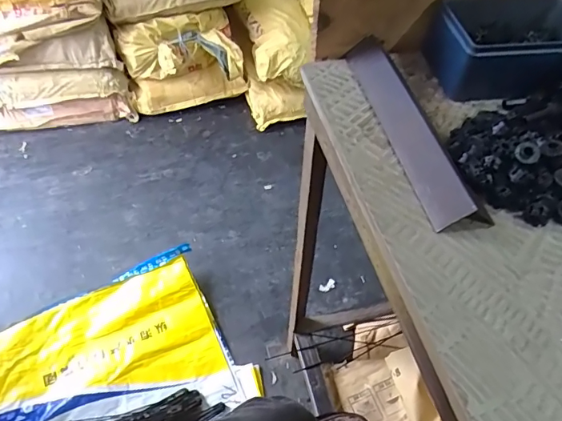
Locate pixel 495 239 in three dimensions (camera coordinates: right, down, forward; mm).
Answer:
(169, 23, 357)

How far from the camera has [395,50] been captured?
0.523 metres

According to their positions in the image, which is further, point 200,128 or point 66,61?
point 200,128

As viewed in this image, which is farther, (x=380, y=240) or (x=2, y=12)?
(x=2, y=12)

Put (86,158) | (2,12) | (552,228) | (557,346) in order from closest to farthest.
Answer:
(557,346)
(552,228)
(2,12)
(86,158)

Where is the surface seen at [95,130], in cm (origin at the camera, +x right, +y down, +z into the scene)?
(-68.9, -29.9, 168.6)

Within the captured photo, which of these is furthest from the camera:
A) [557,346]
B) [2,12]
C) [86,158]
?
[86,158]

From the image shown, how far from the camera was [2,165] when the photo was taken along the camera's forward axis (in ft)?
5.344

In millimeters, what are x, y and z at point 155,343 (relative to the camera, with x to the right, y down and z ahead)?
(-311, 331, 1126)

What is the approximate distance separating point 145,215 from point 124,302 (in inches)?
12.51

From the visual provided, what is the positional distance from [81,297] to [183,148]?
0.645 metres

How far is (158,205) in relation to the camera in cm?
143.3

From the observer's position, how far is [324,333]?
3.550 ft

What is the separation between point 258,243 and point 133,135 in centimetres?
70.2

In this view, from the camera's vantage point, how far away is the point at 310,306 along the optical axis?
120.8cm

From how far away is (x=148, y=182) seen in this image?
4.930 ft

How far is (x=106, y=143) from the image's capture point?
161.8cm

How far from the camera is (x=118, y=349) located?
1.117 metres

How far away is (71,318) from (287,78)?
3.297 feet

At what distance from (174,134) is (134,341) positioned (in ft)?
2.754

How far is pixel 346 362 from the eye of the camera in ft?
3.328

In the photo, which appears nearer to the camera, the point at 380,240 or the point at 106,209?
the point at 380,240

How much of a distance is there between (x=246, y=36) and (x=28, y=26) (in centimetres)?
72.0
